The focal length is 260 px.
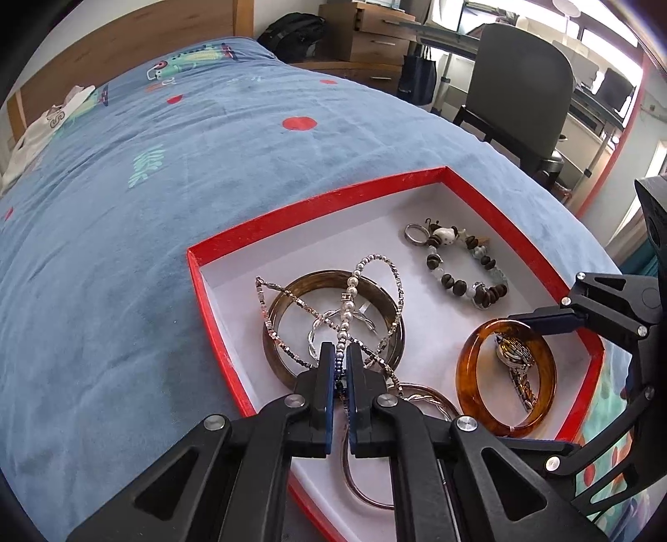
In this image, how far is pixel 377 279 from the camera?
0.528 feet

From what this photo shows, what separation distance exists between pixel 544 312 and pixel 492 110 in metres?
0.960

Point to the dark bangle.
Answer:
(292, 288)

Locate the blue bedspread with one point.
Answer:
[146, 209]

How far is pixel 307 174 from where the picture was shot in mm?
212

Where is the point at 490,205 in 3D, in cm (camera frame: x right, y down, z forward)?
(11.8, -6.1, 16.9)

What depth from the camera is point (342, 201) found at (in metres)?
0.159

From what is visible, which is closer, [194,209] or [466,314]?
[466,314]

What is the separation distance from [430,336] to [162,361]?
153mm

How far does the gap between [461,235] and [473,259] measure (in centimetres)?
2.2

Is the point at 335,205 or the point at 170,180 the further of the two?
the point at 170,180

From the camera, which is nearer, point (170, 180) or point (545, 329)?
point (545, 329)

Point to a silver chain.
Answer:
(288, 359)

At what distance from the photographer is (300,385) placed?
0.295ft

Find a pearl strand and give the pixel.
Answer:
(349, 292)

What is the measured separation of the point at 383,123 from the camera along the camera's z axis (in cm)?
29.8

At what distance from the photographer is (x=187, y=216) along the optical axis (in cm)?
17.2

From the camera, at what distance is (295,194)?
195mm

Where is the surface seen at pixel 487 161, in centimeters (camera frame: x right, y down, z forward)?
(19.8, -16.3, 27.5)

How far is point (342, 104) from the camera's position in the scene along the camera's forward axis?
1.119 feet

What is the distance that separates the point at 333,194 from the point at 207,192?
118mm
